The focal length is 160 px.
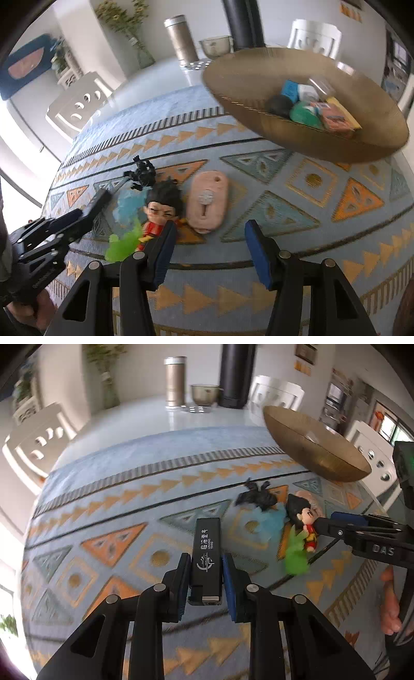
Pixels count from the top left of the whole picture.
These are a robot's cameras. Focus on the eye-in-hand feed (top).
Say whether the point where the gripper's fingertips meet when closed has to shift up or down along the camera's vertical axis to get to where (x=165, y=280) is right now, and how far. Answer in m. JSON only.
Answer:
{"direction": "down", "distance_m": 0.046}

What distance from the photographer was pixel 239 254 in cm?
11.5

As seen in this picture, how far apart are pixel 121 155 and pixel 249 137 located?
189 millimetres

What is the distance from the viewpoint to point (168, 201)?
0.423ft

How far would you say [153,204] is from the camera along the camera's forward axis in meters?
0.12

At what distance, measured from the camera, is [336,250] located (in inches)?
3.61

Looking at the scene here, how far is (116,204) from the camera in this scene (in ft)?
0.56

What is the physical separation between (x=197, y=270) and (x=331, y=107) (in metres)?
0.25

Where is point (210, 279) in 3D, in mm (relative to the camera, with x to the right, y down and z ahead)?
(1, 75, 109)

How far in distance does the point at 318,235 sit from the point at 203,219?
0.10 meters

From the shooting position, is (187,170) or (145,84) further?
(145,84)

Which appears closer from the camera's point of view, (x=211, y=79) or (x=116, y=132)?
(x=211, y=79)

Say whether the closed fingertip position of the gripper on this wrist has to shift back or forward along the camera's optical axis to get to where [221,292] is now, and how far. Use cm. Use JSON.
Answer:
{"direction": "back", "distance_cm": 2.8}

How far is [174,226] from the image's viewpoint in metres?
0.11

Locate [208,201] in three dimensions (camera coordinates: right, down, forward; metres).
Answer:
(0.000, 0.015, 0.134)

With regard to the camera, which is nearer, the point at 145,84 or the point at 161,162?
the point at 161,162

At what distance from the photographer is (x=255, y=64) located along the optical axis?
0.20 meters

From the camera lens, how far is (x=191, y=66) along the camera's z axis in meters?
0.39

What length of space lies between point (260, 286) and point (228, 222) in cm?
6.0

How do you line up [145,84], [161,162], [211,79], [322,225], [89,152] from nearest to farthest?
[322,225] → [211,79] → [161,162] → [89,152] → [145,84]

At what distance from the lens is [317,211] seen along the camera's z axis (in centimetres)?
11.5

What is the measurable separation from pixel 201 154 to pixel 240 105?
0.09 meters

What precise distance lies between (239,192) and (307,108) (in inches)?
4.50

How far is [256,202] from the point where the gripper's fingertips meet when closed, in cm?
4.6

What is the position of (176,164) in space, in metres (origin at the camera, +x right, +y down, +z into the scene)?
(-0.037, -0.023, 0.181)

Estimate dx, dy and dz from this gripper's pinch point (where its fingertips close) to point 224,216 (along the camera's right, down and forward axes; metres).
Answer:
(0.012, -0.008, 0.005)

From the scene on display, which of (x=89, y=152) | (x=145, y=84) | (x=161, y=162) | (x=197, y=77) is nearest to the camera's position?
(x=161, y=162)
